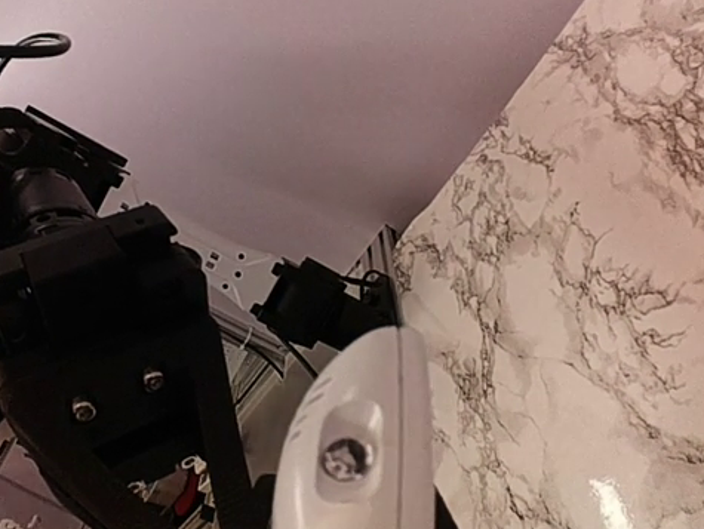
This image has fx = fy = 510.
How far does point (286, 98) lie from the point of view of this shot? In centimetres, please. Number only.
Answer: 65.8
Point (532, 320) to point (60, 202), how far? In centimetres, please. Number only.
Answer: 33.2
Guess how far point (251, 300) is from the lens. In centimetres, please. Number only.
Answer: 50.5
